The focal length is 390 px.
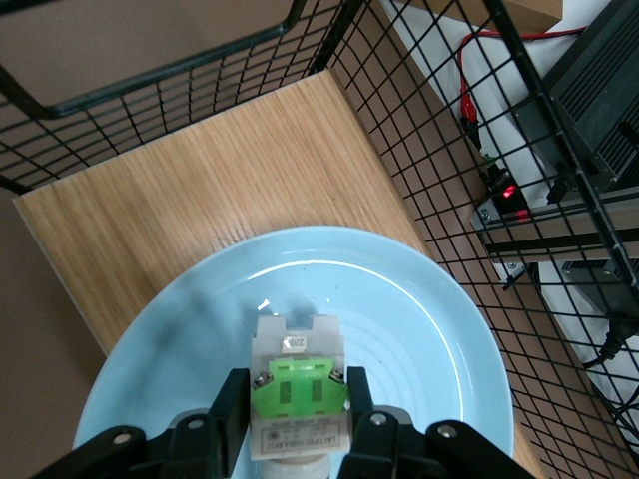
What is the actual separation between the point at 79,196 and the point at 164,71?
2.53 inches

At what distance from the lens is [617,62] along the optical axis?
413 mm

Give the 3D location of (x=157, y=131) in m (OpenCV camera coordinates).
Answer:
(-0.135, -0.092, 0.315)

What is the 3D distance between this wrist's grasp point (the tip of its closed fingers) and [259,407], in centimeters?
2.7

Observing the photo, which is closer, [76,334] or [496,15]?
[496,15]

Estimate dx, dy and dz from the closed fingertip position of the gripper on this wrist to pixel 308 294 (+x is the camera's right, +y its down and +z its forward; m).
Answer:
(0.004, -0.039, 0.014)

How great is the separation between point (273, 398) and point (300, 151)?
11.1cm

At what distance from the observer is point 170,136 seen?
0.557 ft

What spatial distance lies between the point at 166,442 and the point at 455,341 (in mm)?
134

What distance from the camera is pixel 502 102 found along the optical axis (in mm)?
418

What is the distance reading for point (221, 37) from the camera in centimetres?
33.8

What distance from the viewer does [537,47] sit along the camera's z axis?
44.8 centimetres

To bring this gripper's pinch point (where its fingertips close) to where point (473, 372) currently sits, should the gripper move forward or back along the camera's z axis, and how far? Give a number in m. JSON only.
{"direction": "forward", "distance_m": 0.024}

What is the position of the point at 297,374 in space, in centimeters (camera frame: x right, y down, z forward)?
(-0.9, 4.9, 14.3)

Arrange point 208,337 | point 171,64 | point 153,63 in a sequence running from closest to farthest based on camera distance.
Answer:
1. point 171,64
2. point 208,337
3. point 153,63

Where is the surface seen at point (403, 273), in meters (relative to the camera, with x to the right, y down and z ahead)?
(0.038, 0.014, 0.181)

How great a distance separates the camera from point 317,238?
6.51 inches

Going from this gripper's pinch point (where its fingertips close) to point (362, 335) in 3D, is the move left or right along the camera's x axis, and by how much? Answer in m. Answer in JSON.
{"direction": "right", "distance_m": 0.030}

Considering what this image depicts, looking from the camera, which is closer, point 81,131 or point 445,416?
point 445,416

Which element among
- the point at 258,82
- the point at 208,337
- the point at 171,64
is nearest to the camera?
the point at 171,64

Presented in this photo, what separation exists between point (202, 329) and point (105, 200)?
0.221ft

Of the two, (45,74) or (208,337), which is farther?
(45,74)

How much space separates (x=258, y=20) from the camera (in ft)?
1.142

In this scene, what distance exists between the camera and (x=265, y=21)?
350 mm

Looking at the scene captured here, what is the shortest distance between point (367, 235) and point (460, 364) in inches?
3.26

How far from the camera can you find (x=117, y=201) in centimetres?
16.1

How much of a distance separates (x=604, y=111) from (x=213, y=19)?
401 millimetres
